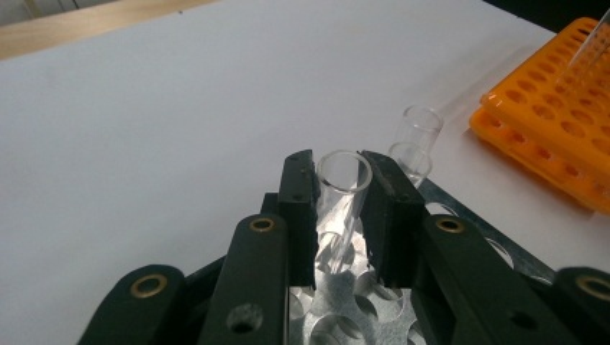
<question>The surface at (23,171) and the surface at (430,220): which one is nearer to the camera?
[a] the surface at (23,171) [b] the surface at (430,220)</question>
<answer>[b]</answer>
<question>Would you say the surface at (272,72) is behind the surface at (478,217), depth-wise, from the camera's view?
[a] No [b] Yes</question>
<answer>[b]</answer>
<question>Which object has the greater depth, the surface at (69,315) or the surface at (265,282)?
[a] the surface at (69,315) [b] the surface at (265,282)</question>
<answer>[a]</answer>
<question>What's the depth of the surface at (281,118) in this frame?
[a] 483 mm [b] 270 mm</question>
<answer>[b]</answer>
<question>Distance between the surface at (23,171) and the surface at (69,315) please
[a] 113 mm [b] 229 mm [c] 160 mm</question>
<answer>[a]</answer>
